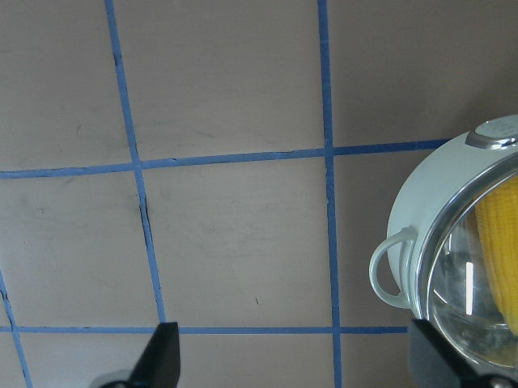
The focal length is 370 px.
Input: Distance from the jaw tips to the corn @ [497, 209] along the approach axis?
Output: The corn @ [497, 209] is 0.18 m ahead.
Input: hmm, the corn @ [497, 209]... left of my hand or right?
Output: Right, that's it.
